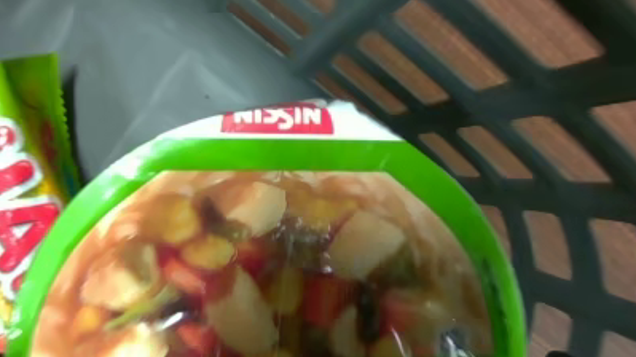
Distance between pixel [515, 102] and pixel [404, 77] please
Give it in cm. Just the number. 3.0
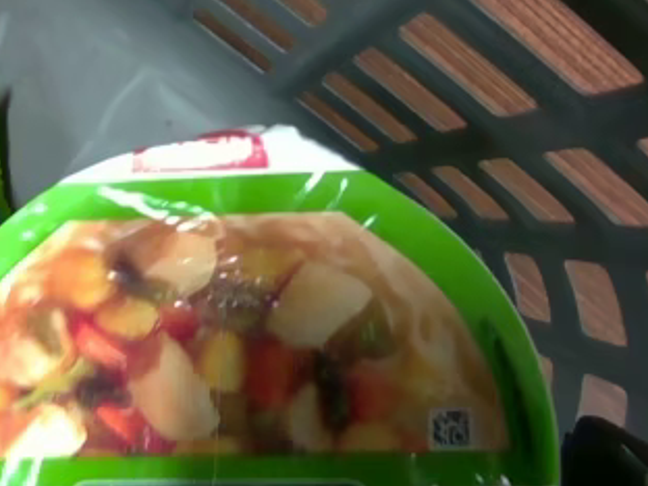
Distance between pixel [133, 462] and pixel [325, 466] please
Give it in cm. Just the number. 2.2
